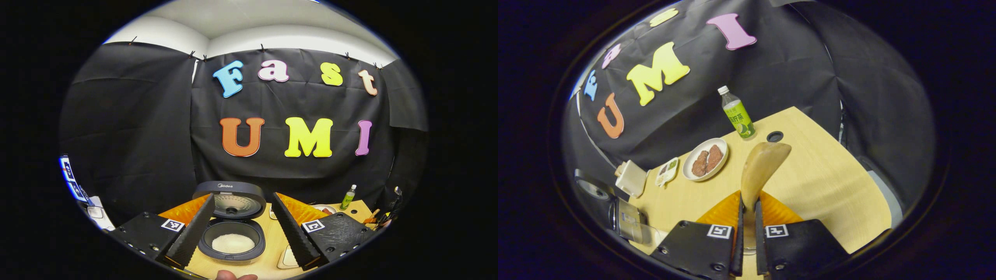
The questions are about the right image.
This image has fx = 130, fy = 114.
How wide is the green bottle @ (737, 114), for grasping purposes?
2.5 inches

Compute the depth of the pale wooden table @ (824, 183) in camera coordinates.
8.1 inches

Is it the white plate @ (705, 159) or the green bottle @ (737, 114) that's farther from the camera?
the white plate

